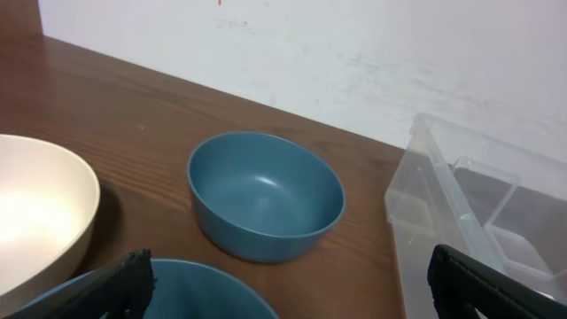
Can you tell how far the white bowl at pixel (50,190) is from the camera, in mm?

258 millimetres

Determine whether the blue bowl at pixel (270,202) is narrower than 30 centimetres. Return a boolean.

True

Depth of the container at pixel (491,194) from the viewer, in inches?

16.8 inches

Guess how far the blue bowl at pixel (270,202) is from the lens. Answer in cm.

36.4 centimetres

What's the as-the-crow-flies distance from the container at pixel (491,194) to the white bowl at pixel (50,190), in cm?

54.9 centimetres

